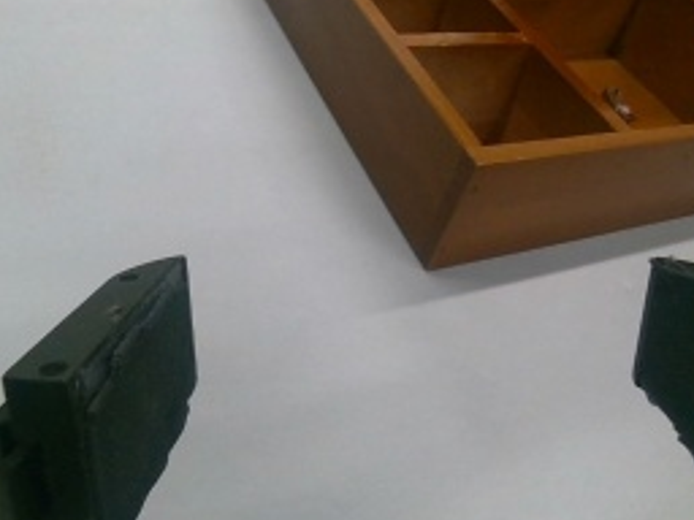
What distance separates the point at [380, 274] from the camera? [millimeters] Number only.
203
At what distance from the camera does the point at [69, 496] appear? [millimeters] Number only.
67
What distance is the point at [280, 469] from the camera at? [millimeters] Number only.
152
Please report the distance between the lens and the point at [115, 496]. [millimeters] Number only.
71
